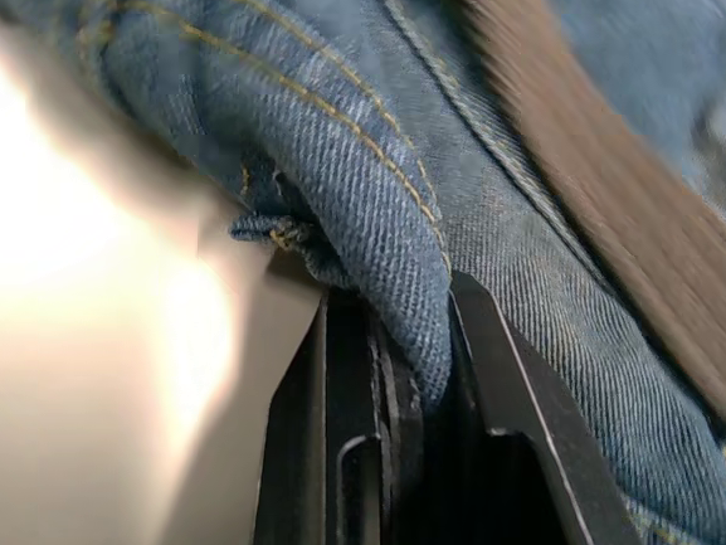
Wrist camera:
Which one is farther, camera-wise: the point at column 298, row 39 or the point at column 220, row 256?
point at column 220, row 256
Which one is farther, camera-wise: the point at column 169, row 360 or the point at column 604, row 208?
point at column 604, row 208
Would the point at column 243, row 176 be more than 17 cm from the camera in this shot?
No
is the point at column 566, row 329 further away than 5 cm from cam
Yes
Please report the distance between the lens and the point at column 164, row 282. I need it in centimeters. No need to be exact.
9
